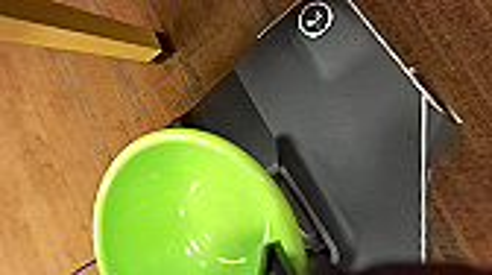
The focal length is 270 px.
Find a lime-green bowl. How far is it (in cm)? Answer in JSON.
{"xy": [191, 206], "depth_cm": 16.6}
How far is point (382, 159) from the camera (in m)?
0.383
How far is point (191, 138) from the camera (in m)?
0.137
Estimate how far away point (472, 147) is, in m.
0.564
